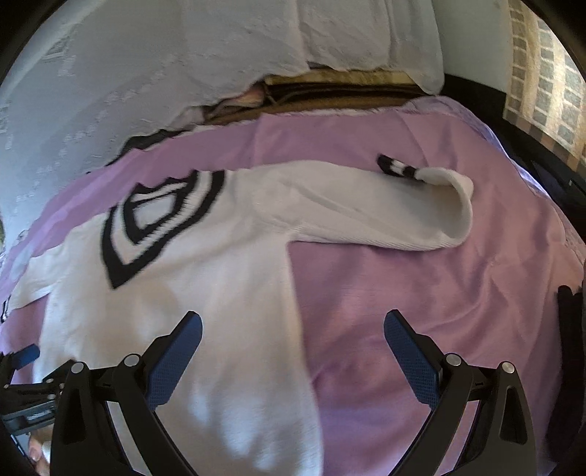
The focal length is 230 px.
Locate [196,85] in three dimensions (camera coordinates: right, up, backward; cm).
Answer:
(-25.1, 41.7, -42.1)

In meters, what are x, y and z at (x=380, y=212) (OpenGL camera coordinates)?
(0.085, 0.036, -0.211)

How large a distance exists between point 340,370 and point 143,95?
2.400 ft

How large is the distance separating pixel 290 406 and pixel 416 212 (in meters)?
0.207

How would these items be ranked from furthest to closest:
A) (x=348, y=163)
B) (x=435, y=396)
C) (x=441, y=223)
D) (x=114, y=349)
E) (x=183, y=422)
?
(x=348, y=163) → (x=441, y=223) → (x=114, y=349) → (x=183, y=422) → (x=435, y=396)

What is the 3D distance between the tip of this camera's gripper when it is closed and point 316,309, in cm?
2.3

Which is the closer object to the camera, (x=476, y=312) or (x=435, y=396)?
(x=435, y=396)

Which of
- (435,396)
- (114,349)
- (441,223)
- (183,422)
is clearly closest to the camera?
(435,396)

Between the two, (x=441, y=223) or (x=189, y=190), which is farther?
(x=189, y=190)

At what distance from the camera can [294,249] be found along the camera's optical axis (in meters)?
0.187

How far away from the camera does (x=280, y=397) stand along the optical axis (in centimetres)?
10.4

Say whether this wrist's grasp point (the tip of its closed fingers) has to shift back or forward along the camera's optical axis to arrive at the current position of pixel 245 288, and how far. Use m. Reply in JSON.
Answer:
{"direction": "forward", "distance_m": 0.030}

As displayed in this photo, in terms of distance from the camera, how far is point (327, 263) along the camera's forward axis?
17.4 cm

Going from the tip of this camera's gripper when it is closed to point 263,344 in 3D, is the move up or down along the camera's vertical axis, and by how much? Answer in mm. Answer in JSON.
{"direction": "down", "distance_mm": 22}

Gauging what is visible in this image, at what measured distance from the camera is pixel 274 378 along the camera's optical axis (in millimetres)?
113

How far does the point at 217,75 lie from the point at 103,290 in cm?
52.9

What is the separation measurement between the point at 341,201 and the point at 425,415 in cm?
20.5

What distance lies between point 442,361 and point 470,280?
0.126 metres

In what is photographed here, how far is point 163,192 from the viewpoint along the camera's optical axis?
295mm

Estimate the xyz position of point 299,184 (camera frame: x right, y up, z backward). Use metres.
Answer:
(0.005, 0.073, -0.248)

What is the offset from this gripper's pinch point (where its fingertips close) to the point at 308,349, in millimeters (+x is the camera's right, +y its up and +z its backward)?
(7, -25, 0)

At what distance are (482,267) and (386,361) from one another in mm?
131

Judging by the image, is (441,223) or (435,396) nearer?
(435,396)

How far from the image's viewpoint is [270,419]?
3.75 inches

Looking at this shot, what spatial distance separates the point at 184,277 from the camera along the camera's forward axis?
6.42 inches

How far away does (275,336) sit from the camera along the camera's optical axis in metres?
0.133

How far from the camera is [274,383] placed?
0.364ft
